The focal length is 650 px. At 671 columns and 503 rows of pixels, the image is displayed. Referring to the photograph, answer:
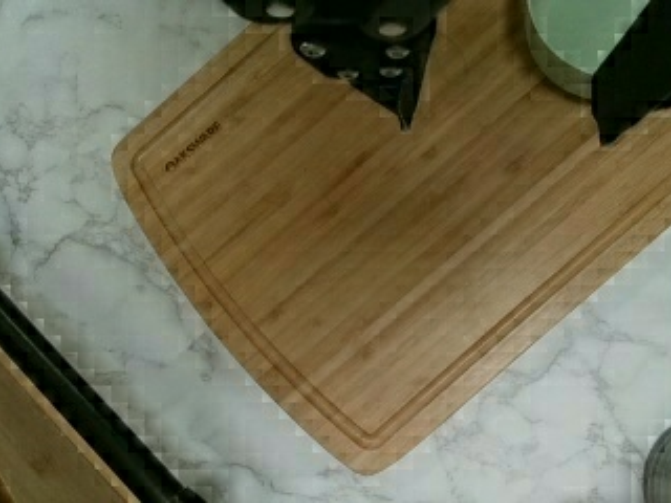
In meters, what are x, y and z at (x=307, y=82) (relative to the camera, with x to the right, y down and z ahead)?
(-0.020, -0.119, 0.458)

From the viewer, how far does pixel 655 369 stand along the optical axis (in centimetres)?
41.2

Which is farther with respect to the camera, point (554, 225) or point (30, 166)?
point (30, 166)

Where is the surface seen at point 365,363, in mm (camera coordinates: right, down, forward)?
(20, 74, 429)

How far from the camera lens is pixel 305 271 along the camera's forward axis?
44.3cm

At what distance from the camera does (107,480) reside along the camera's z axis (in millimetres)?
439

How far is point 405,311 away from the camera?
16.91 inches

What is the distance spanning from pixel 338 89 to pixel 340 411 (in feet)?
0.727

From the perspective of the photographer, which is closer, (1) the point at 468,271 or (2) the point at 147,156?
(1) the point at 468,271

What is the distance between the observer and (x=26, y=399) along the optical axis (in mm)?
445

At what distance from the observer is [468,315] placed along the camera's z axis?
42.3 cm

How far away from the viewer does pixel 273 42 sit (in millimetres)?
468

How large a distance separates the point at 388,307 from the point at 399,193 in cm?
7.7

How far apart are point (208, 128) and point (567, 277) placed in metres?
0.269

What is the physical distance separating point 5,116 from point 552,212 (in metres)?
0.409

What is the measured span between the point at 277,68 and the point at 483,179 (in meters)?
0.166

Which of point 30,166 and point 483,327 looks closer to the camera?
point 483,327

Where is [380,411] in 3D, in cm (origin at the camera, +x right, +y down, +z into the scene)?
(3.0, 10.5, 42.4)

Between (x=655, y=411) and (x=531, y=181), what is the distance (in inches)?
6.70

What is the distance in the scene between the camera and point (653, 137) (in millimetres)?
418

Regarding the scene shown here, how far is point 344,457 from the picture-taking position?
0.424m
